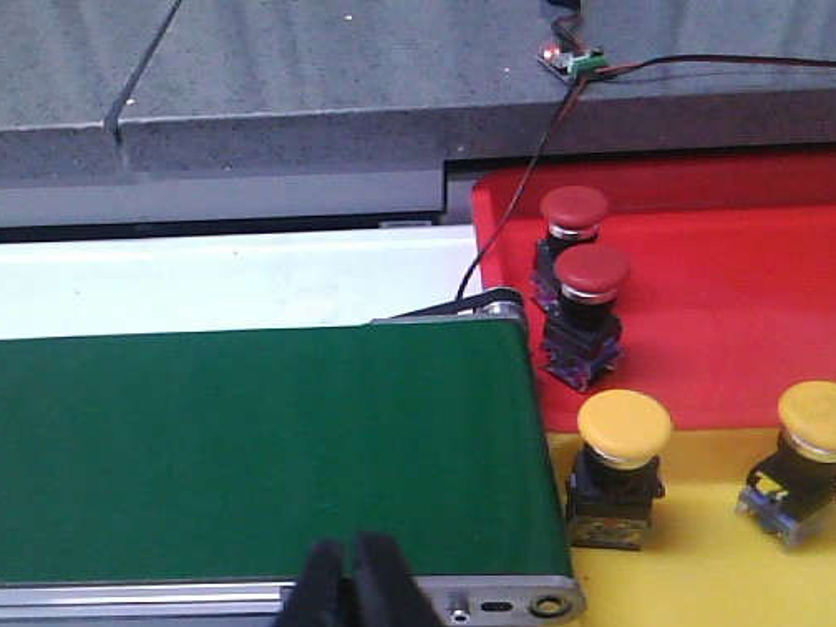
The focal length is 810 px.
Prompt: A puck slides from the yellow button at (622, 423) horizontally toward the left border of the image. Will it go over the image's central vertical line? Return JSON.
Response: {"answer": "yes"}

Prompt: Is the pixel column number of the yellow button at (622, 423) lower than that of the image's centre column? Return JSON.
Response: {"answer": "no"}

